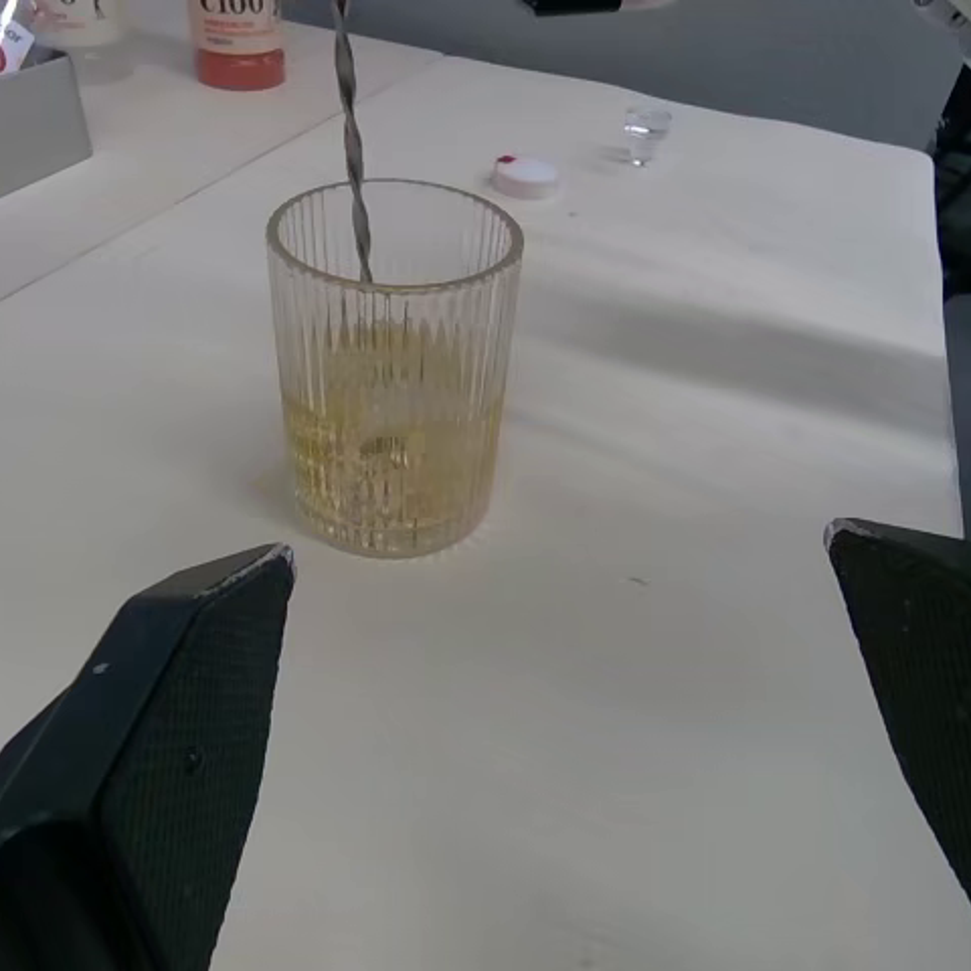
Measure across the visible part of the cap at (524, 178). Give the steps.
Actual span ≈ 3.6 cm
Opposite edges: (493, 173), (555, 183)
Span in pixels = √((555 - 493)² + (183 - 173)²) = 63 px
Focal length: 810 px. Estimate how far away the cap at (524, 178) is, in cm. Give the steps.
Distance = focal length · actual span / span in pixels = 810 · 3.6 / 63 = 46.3 cm
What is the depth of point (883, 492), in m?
0.296
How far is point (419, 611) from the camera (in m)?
0.239
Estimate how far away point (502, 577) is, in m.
0.251
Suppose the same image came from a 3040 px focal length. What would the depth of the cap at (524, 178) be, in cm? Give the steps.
Distance = focal length · actual span / span in pixels = 3040 · 3.6 / 63 = 173.7 cm
